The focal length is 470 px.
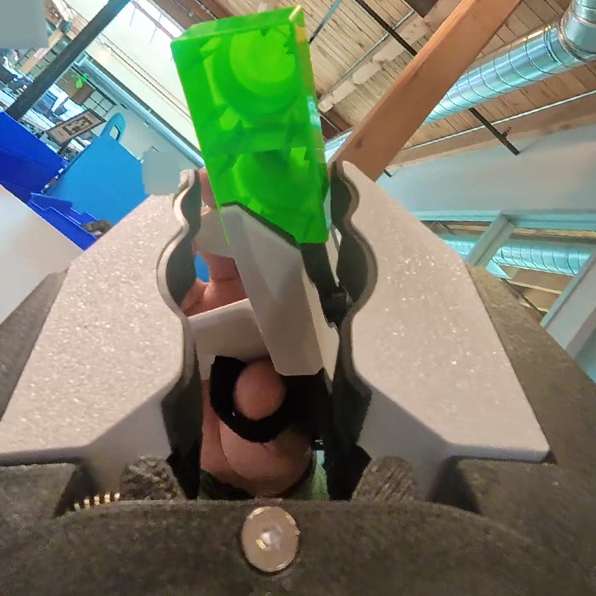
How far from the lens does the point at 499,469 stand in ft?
0.220

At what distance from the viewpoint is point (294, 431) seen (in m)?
0.198

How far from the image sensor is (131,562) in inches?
2.09

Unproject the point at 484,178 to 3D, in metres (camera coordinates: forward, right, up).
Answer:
(3.844, 1.514, 1.021)

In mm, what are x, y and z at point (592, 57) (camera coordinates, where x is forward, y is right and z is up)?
(1963, 1263, 1053)

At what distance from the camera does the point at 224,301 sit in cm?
23.2

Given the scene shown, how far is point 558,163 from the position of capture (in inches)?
123.50

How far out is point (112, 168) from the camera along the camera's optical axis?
34.11 inches

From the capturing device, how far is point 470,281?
0.093 m

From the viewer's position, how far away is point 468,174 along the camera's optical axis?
416.9 cm

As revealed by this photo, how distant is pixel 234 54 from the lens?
0.343 feet

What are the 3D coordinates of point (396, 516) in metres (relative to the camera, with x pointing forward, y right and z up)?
(0.058, 0.010, -0.023)
